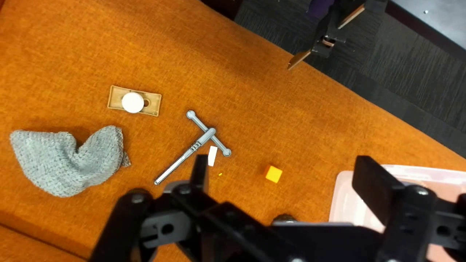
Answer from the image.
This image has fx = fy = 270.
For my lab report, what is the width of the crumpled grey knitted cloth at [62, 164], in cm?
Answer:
About 10.8 cm
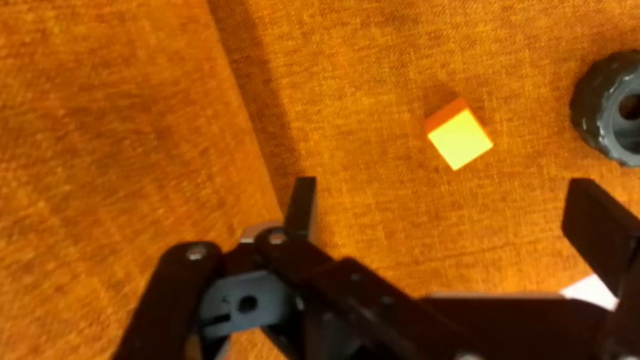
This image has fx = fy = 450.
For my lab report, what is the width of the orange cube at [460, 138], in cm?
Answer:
About 2.6 cm
